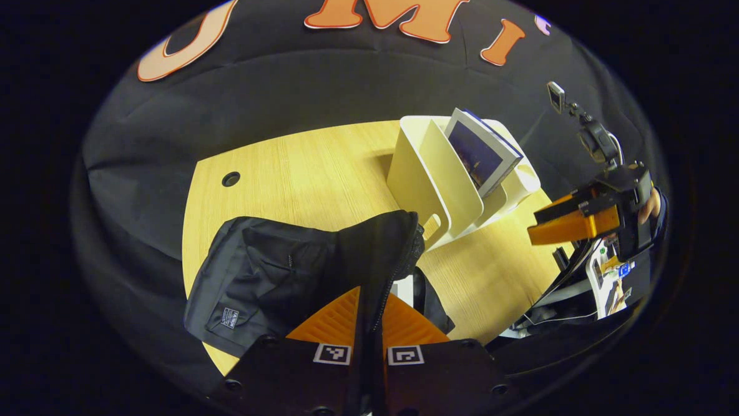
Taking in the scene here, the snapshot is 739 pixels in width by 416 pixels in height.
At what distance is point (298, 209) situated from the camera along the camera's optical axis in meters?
0.426

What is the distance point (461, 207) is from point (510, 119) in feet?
1.920

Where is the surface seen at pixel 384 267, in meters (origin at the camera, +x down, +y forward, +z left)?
(0.046, 0.129, -0.010)

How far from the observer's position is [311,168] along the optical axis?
0.496 m

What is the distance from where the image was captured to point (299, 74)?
1.181ft

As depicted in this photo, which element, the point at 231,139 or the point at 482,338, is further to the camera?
the point at 231,139

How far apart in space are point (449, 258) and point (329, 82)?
57.1cm

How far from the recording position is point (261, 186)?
1.475 feet

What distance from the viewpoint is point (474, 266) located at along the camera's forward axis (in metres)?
0.397

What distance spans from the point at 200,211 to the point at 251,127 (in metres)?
0.302

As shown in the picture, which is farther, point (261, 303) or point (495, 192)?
point (495, 192)

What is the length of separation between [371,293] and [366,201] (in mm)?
350

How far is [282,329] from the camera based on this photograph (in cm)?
24.0

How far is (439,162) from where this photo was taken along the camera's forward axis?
39.7cm

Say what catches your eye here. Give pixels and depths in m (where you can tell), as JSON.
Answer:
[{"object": "bookshelf", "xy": [432, 178]}, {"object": "black schoolbag", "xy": [263, 278], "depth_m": 0.286}]

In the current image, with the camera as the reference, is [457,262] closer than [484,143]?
No

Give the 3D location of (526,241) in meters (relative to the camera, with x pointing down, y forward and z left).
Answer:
(0.109, 0.456, -0.472)

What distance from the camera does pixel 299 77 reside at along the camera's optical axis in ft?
1.207
